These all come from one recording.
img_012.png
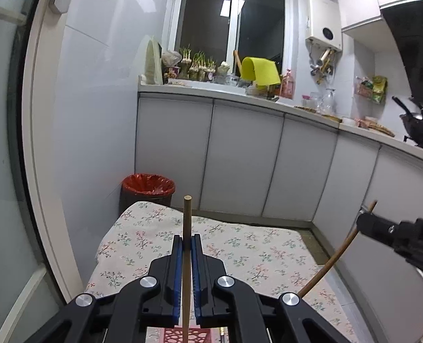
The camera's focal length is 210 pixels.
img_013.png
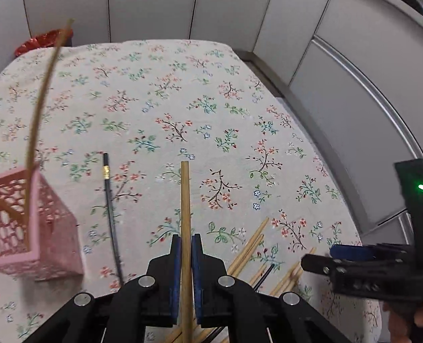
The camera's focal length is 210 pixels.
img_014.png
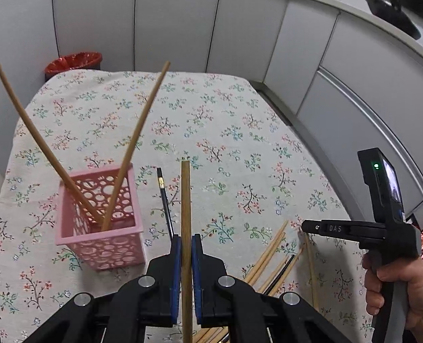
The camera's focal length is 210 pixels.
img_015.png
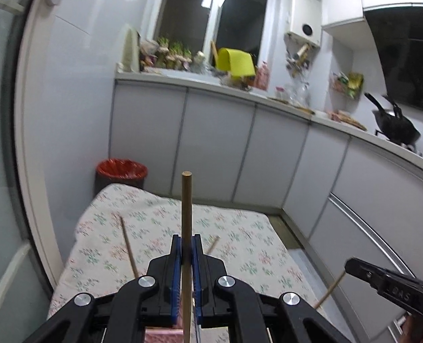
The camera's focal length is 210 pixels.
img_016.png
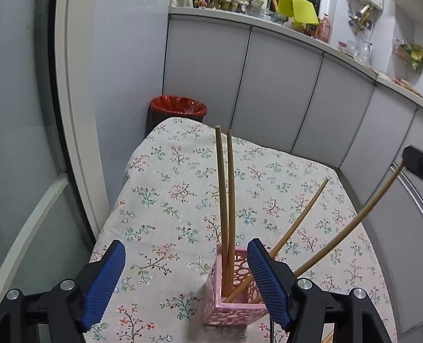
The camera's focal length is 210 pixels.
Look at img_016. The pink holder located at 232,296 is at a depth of 8.4 in.
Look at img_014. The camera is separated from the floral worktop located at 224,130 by 16.4 in.
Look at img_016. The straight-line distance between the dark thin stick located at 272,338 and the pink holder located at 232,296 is 4.1 in.
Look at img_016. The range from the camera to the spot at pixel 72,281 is 2.3 in.
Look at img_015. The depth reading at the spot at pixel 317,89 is 59.5 in.
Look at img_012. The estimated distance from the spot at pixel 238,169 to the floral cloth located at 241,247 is 24.9 in.
